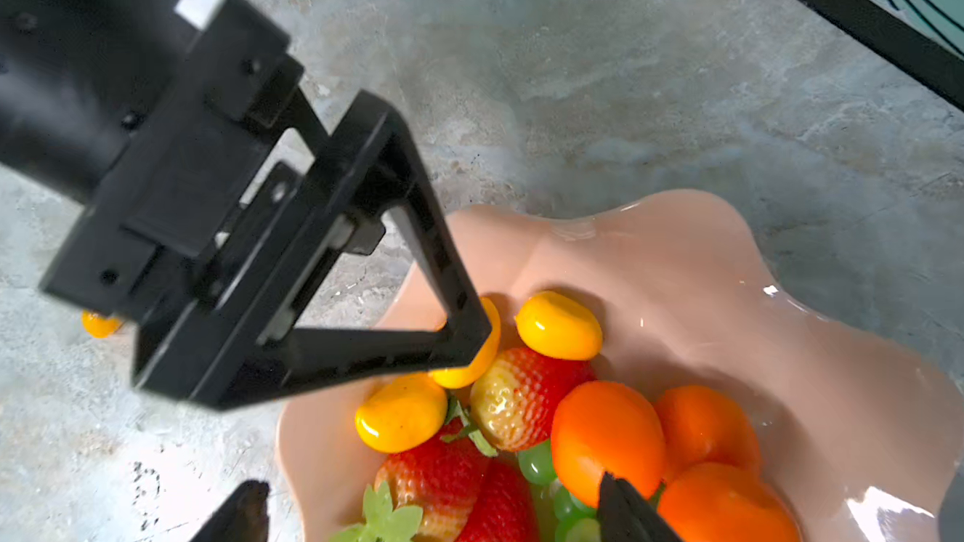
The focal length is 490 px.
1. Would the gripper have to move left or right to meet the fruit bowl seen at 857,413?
right
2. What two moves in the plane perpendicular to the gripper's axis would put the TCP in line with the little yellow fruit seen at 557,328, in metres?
right 0.054 and down 0.036
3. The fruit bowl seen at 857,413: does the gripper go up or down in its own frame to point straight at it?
down
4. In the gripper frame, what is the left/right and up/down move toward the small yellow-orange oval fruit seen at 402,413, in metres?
left 0.009 and down 0.062
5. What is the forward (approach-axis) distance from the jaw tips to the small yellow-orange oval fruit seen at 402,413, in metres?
0.083
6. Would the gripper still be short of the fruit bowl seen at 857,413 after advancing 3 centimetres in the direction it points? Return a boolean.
true
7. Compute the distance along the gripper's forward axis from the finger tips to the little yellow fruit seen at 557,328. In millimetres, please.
101
